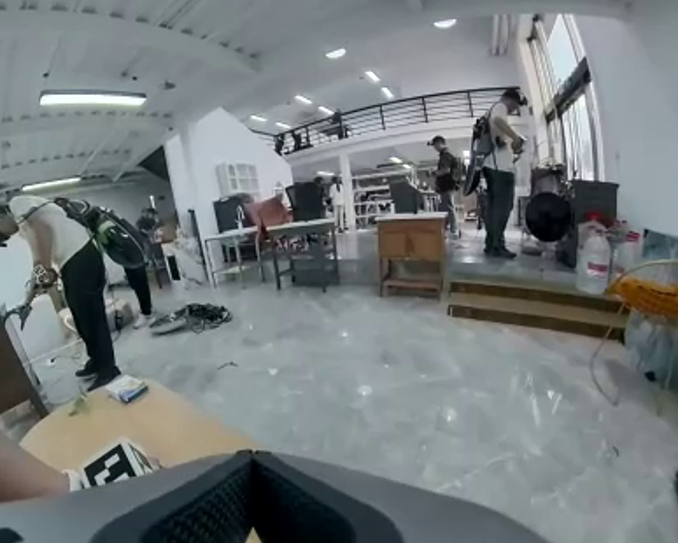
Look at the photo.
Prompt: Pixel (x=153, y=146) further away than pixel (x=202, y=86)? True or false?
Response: True

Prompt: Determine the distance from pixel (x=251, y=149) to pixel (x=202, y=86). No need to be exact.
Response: Around 7 feet, point to point.

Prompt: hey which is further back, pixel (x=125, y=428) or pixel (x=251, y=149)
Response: It would be pixel (x=251, y=149).

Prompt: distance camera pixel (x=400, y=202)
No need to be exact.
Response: I'd say 9 feet.

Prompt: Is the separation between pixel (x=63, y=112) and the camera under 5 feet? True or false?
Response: False

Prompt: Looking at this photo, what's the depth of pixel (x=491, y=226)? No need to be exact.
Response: Looks like 10 feet.

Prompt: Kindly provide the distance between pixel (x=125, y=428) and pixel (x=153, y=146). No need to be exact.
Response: Roughly 17 feet in a straight line.

